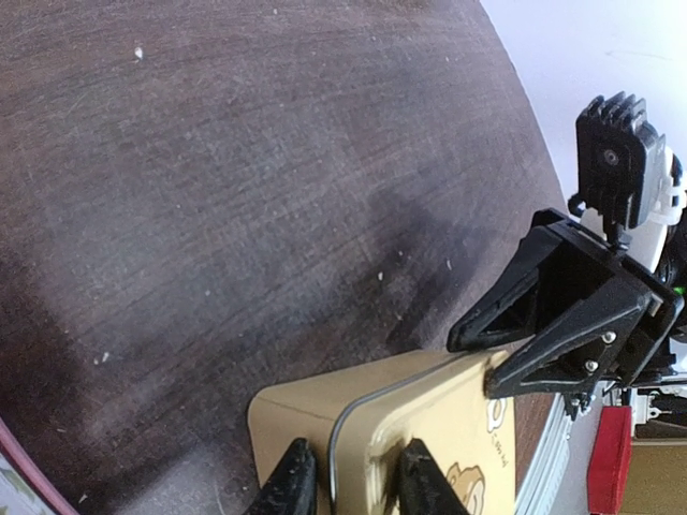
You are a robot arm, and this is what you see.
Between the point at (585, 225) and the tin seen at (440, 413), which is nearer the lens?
the tin seen at (440, 413)
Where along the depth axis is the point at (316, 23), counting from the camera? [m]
approximately 0.176m
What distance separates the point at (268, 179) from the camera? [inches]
approximately 5.7in
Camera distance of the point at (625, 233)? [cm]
approximately 16.3cm
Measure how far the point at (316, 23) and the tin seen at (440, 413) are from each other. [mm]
approximately 207mm
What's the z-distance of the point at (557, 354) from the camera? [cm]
approximately 13.1cm
